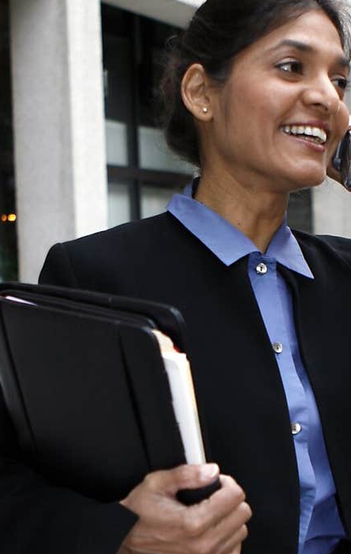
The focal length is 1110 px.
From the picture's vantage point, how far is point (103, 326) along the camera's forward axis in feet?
4.05

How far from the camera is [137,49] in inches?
790

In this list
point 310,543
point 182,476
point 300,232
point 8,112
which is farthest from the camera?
point 8,112

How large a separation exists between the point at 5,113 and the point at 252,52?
1669 cm

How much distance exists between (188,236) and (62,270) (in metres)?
0.20

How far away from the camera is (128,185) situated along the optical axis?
19852mm

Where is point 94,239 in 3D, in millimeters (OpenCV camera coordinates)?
(-117, -54, 1628)

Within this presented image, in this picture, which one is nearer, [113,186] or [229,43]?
[229,43]

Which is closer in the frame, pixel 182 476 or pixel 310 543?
pixel 182 476

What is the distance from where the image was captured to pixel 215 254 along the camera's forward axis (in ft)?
5.31

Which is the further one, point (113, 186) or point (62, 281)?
point (113, 186)

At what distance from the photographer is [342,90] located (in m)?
1.74

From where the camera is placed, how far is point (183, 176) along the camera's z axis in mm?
21497

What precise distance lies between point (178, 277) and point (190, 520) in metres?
0.47

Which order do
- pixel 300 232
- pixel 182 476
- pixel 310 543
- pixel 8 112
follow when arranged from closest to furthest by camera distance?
pixel 182 476, pixel 310 543, pixel 300 232, pixel 8 112

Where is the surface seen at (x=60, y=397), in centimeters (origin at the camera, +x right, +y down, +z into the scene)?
(-14, 15, 135)

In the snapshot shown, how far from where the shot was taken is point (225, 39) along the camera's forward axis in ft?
5.46

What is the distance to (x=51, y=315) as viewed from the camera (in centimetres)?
131

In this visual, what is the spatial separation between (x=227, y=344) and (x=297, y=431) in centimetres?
16

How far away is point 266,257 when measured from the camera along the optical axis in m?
1.66

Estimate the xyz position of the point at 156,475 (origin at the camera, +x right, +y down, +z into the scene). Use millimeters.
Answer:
(-22, 225, 1243)

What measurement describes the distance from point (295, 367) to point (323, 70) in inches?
17.4

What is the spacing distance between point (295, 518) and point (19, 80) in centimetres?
1465
